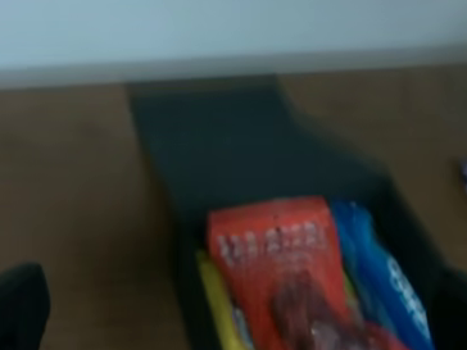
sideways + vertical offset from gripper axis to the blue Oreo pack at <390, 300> 12.4 centimetres right / 19.0 centimetres down.
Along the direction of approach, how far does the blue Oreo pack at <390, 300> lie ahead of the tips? 17.1 centimetres.
